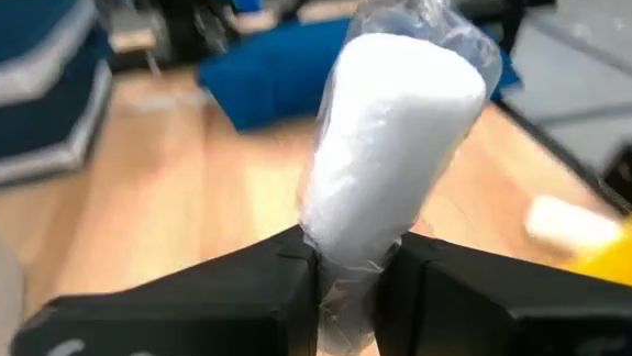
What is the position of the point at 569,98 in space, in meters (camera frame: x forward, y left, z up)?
(1.837, -1.303, 0.410)

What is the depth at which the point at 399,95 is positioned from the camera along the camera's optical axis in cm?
5.9

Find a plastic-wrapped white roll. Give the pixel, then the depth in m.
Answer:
(387, 151), 0.064 m

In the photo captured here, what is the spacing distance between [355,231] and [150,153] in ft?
1.213

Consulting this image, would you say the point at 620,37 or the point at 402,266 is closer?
the point at 402,266

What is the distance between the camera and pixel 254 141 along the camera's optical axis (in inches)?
15.33

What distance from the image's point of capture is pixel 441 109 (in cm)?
6.0

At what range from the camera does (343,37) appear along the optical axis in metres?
0.397

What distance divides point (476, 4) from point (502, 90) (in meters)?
0.286

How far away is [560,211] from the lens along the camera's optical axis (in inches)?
10.20

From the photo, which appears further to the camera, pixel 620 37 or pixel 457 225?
pixel 620 37

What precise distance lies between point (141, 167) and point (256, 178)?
130 millimetres

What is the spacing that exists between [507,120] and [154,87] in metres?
0.461

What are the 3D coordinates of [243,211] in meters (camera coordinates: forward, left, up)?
(0.312, 0.064, -0.029)

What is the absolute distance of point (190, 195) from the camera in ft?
1.091

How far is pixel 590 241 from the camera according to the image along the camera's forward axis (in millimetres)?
242

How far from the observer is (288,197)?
0.322 m

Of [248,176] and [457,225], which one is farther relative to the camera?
[248,176]
